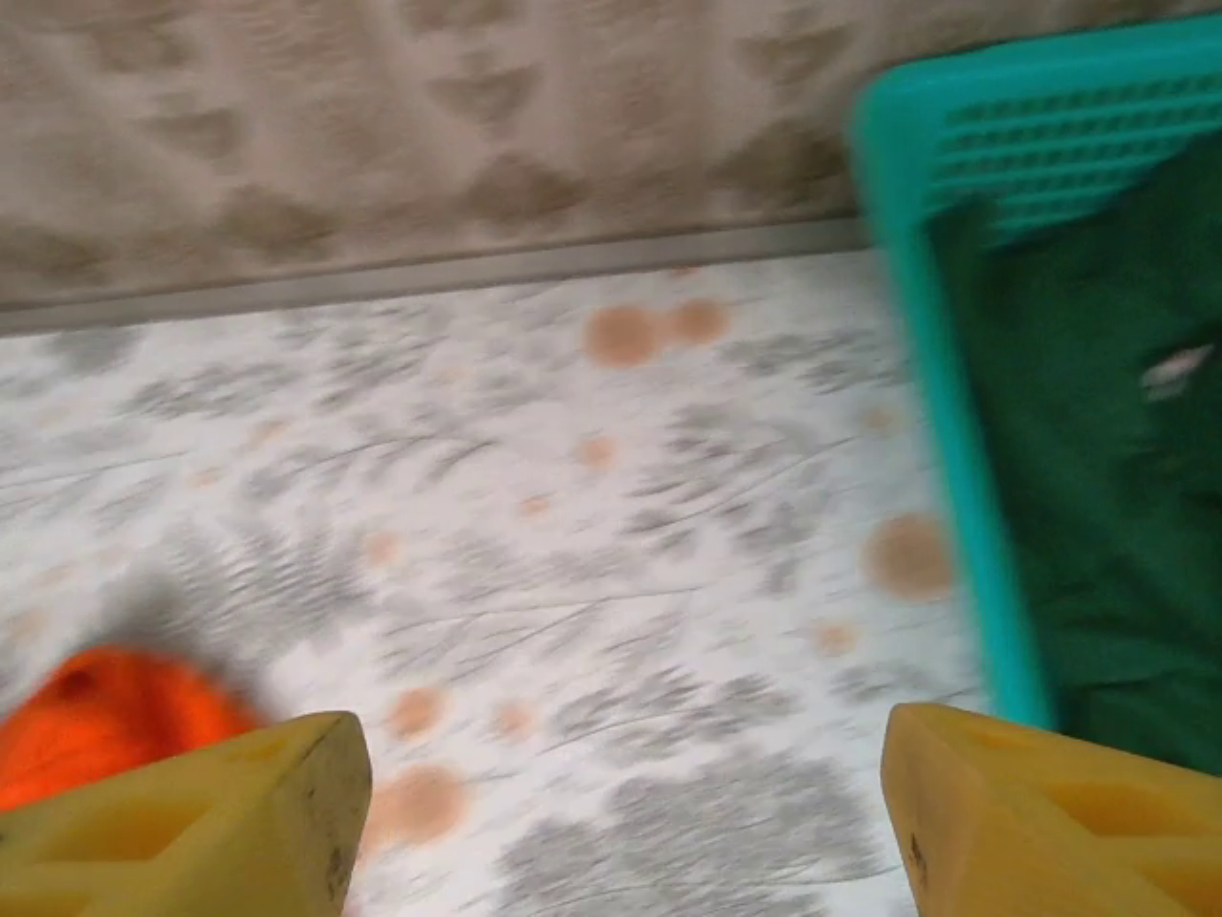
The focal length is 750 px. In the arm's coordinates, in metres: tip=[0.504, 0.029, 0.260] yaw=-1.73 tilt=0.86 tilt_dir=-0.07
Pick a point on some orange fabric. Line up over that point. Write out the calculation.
Orange fabric: pixel (117, 707)
Going straight down, the gripper lands at: (680, 775)
Offset right in the image ~ -0.235 m
Offset up in the image ~ 0.028 m
Image right, in the arm's axes = (cos(yaw), sin(yaw)) = (cos(-1.73), sin(-1.73)) = (-0.159, -0.987)
Image up, in the arm's axes = (-sin(yaw), cos(yaw)) = (0.987, -0.159)
Move = offset right * image right + offset up * image up = -0.235 * (-0.159, -0.987) + 0.028 * (0.987, -0.159) = (0.065, 0.227) m
Target = tip + move = (0.504, 0.029) + (0.065, 0.227) = (0.569, 0.256) m
Length of the move = sqrt(0.065**2 + 0.227**2) = 0.236 m
Lined up before the move (within 0.02 m)? 0.236 >= 0.02, so no
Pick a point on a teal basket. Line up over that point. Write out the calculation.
Teal basket: pixel (1045, 125)
Going straight down, the gripper lands at: (680, 775)
Offset right in the image ~ 0.174 m
Offset up in the image ~ 0.256 m
Image right, in the arm's axes = (cos(yaw), sin(yaw)) = (cos(-1.73), sin(-1.73)) = (-0.159, -0.987)
Image up, in the arm's axes = (-sin(yaw), cos(yaw)) = (0.987, -0.159)
Move = offset right * image right + offset up * image up = 0.174 * (-0.159, -0.987) + 0.256 * (0.987, -0.159) = (0.225, -0.212) m
Target = tip + move = (0.504, 0.029) + (0.225, -0.212) = (0.729, -0.183) m
Length of the move = sqrt(0.225**2 + (-0.212)**2) = 0.309 m
Lined up before the move (within 0.02 m)? 0.309 >= 0.02, so no
